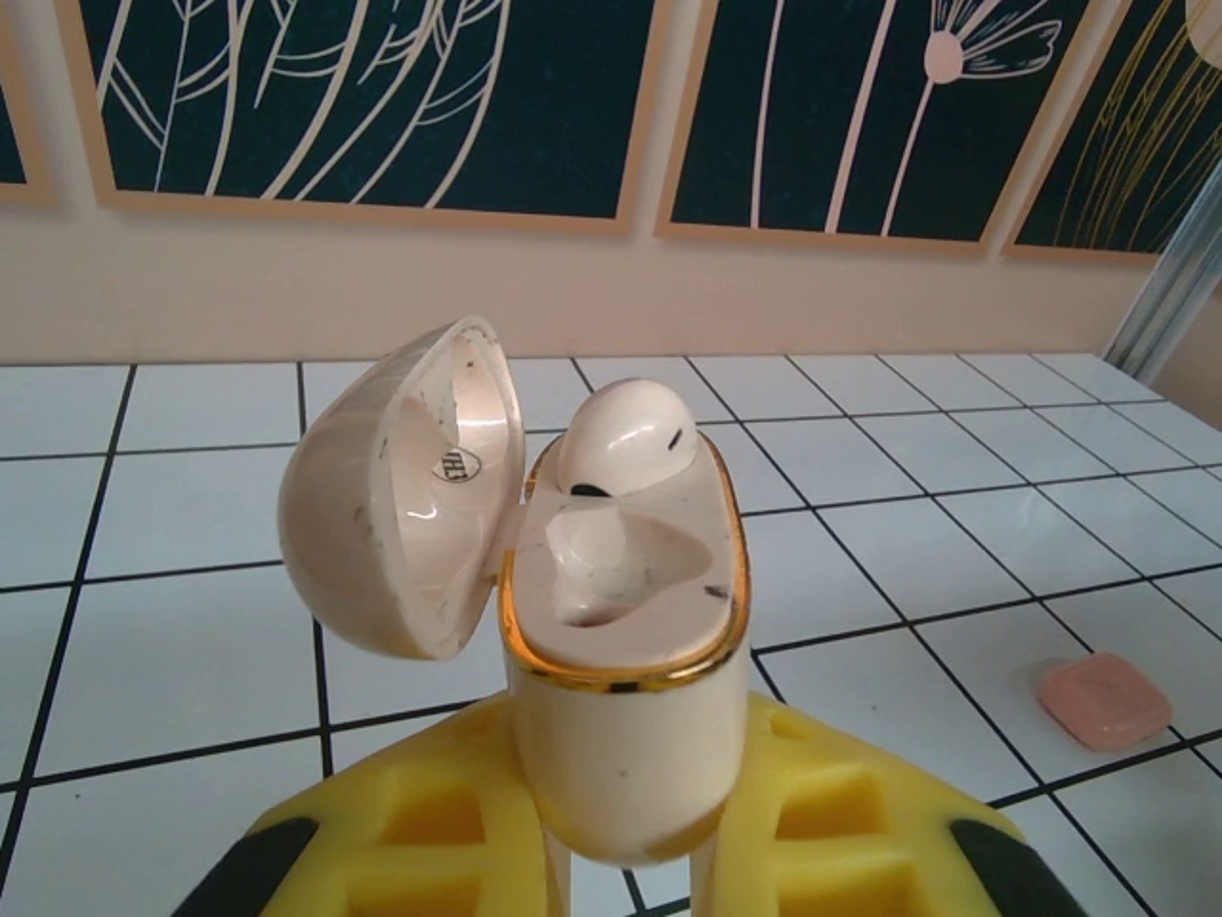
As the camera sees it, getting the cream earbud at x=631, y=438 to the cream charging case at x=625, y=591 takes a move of 1 mm to the left, 15 mm down and 9 mm back.
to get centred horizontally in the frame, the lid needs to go right.
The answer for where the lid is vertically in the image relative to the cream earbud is down.
